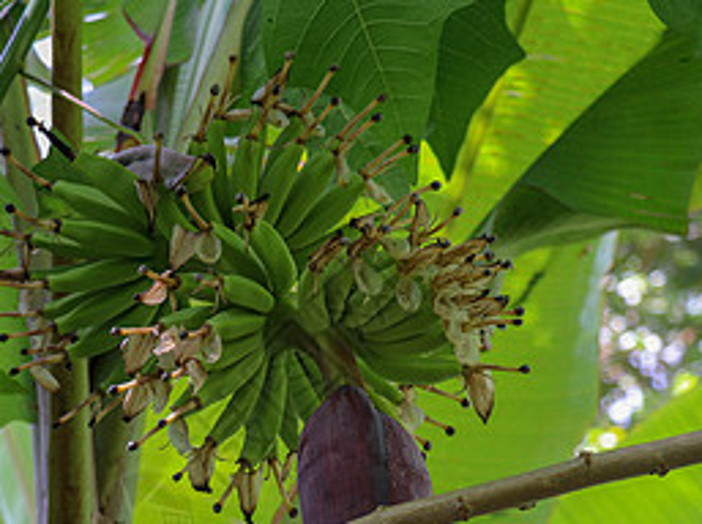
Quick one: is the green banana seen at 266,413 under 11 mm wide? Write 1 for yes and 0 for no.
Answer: 0
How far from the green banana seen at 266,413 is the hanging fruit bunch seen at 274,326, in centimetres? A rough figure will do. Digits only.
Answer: 7
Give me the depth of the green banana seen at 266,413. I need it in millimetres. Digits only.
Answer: 1529
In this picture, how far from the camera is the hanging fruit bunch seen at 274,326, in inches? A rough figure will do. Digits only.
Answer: 59
